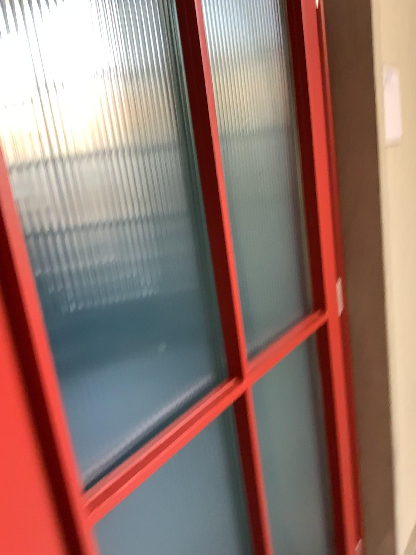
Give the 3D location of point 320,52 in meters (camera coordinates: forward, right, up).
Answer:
(1.17, 0.28, 0.56)

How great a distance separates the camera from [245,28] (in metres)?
1.26

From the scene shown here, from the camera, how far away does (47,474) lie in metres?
0.56

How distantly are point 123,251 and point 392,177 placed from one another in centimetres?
113

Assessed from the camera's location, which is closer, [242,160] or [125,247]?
[125,247]

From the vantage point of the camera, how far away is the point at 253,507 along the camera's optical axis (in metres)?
0.94

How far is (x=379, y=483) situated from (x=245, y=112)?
1209 millimetres

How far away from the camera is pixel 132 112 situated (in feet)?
2.29

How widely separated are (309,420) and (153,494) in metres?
0.68

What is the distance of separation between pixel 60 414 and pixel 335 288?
88 centimetres

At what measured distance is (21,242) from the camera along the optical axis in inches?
19.7

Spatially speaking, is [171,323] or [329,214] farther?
[329,214]

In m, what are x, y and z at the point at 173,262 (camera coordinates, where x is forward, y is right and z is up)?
(0.79, -0.06, 0.02)

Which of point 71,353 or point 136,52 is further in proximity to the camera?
point 136,52

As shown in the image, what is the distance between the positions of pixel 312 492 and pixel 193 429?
2.41 feet

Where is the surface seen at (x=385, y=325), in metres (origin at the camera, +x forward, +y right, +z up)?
(1.35, 0.51, -0.14)

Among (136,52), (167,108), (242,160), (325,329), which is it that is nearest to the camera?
(136,52)

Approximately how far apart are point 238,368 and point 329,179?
0.63 m

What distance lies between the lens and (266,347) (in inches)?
39.6

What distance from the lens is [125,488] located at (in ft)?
2.04

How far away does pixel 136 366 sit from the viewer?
2.33ft

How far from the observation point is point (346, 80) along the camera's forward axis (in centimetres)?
119

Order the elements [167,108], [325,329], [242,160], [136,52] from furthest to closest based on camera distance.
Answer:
1. [242,160]
2. [325,329]
3. [167,108]
4. [136,52]
